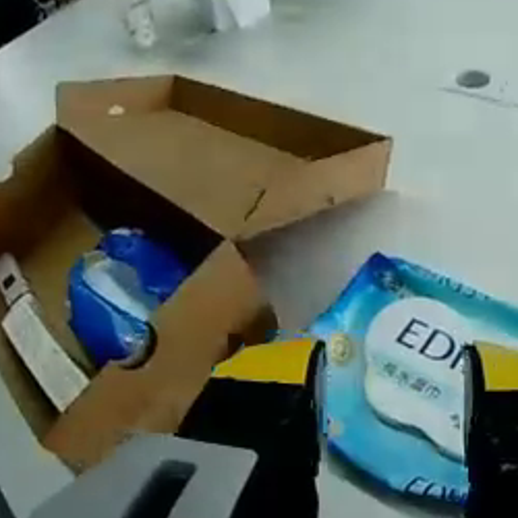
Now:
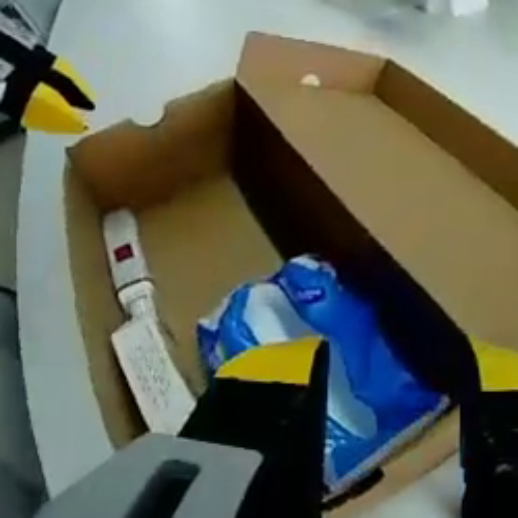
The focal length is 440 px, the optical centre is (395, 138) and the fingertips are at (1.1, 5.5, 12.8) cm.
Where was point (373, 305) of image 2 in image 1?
[169, 242]
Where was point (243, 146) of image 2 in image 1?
[80, 180]
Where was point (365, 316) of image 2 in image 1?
[162, 249]
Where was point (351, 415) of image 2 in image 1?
[143, 304]
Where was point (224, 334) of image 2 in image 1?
[72, 291]
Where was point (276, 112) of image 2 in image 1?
[91, 139]
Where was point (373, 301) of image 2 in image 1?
[169, 239]
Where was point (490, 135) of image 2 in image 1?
[258, 105]
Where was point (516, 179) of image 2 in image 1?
[278, 127]
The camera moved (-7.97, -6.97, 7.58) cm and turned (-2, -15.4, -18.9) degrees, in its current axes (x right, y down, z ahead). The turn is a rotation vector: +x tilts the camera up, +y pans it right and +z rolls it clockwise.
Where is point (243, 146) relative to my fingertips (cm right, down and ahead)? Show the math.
Same point in image 1: (80, 180)
Lens distortion: too large to triangulate
Estimated depth ~ 34.9 cm
Right of the camera ~ -12.6 cm
Down from the camera ~ 0.6 cm
Offset = (right, down, depth) - fingertips = (-12.6, 0.6, 34.9) - (1.1, 5.5, 12.8) = (-13.7, -4.9, 22.1) cm
Is that point where the fingertips would close? no
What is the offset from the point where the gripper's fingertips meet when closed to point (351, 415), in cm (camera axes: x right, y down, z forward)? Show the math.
Same point in image 1: (143, 304)
Lens distortion: too large to triangulate
Estimated depth ~ 16.3 cm
Right of the camera ~ -1.9 cm
Down from the camera ~ 12.0 cm
Offset = (right, down, depth) - fingertips = (-1.9, 12.0, 16.3) - (1.1, 5.5, 12.8) = (-3.0, 6.5, 3.5) cm
Is that point where the fingertips would close? no
